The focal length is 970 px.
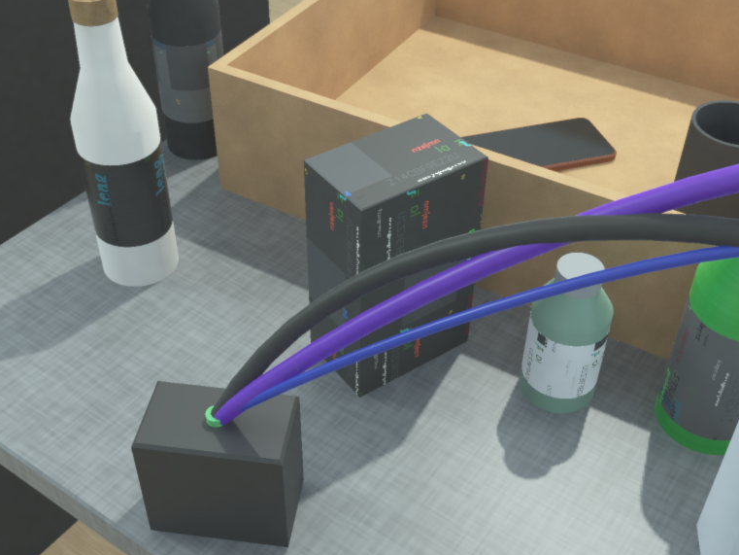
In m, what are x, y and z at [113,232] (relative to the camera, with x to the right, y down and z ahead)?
(-0.193, -0.034, 0.731)

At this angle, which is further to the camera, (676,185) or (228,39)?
(228,39)

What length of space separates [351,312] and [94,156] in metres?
0.217

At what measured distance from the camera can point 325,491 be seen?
622mm

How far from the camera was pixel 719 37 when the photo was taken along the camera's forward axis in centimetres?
95.8

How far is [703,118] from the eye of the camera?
2.604 ft

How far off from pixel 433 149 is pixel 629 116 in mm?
406

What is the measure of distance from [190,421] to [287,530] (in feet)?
0.295

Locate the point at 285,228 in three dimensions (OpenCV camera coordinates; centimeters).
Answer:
(-7.0, -4.1, 82.2)

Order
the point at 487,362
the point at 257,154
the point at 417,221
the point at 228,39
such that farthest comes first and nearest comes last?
1. the point at 228,39
2. the point at 257,154
3. the point at 487,362
4. the point at 417,221

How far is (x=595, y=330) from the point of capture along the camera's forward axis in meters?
0.625

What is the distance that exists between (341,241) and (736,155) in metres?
0.335

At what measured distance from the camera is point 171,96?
0.857 meters

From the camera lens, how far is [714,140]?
74.7 centimetres

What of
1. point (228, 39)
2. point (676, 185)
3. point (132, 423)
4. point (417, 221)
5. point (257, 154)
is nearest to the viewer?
point (676, 185)

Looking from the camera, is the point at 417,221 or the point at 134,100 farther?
the point at 134,100

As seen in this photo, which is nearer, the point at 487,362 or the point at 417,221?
the point at 417,221

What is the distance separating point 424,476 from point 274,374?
15.9 centimetres

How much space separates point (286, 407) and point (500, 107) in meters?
0.503

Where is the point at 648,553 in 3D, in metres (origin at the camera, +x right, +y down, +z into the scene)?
(0.169, 0.167, 0.591)

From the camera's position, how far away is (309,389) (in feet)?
2.254

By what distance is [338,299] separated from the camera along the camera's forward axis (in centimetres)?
49.7

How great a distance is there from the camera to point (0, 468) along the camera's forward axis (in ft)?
4.438
